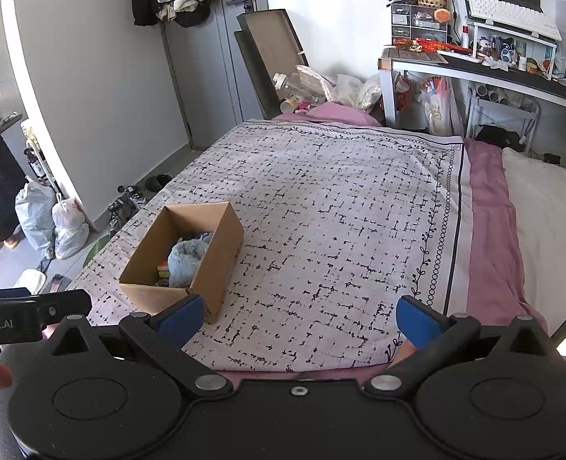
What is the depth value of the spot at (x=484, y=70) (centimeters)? Looks like 65.8 centimeters.
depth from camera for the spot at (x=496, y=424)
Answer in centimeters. Its depth is about 3.5 centimeters.
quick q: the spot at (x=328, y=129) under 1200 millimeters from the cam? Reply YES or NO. YES.
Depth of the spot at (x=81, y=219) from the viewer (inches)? 54.6 inches or so.
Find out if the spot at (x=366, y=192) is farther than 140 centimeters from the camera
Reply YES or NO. NO.
